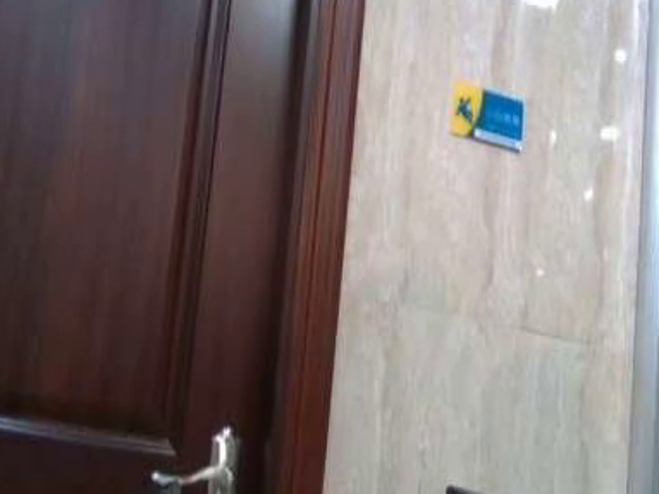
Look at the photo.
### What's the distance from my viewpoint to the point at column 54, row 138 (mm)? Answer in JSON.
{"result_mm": 775}

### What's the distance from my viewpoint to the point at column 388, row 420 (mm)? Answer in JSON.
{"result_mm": 755}

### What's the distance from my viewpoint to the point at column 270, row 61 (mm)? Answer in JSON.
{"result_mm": 885}

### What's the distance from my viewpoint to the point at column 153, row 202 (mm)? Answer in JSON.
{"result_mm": 804}

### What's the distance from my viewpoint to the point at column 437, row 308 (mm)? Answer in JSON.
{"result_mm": 801}

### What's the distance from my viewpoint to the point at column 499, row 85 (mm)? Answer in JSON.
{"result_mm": 884}

